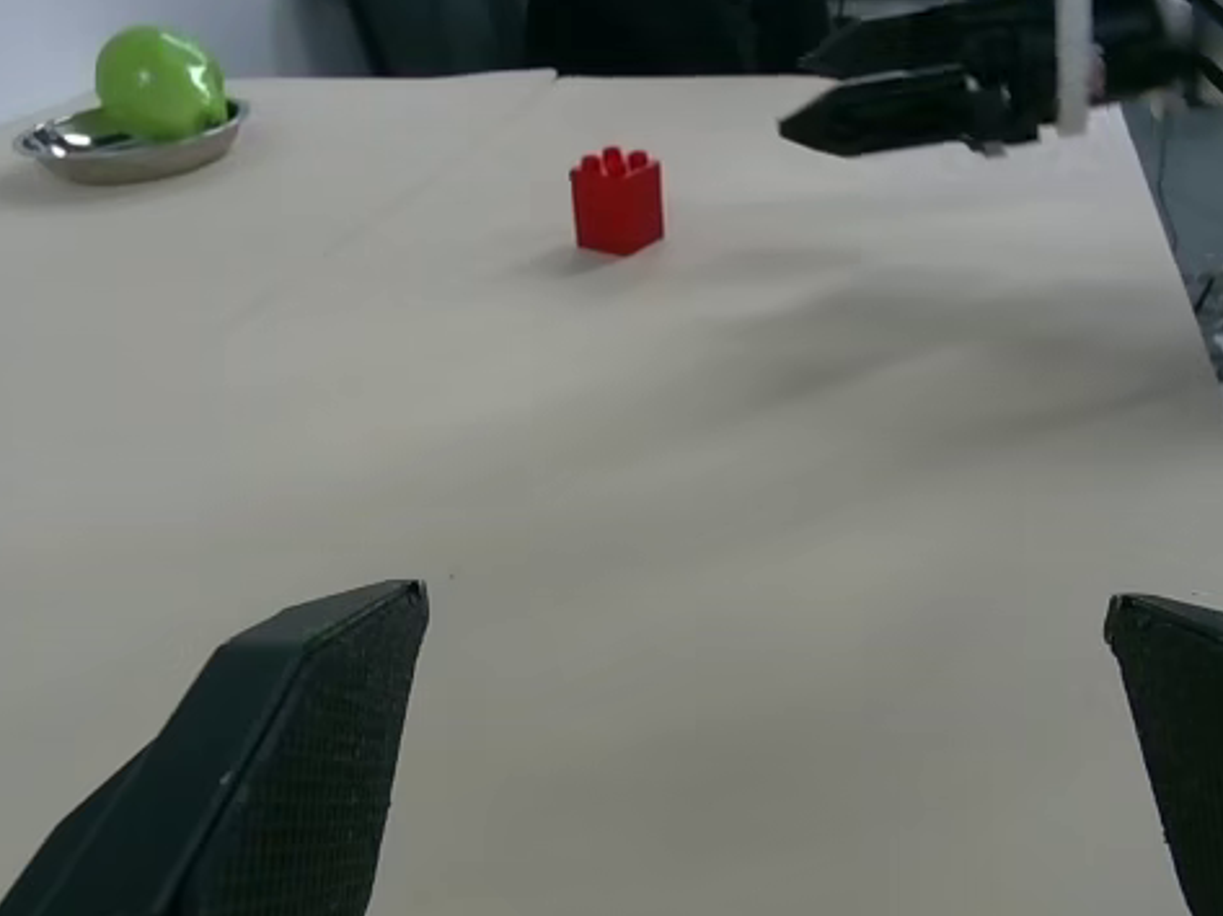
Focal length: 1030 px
Along the camera's viewing axis, the red cube is 18 inches out.
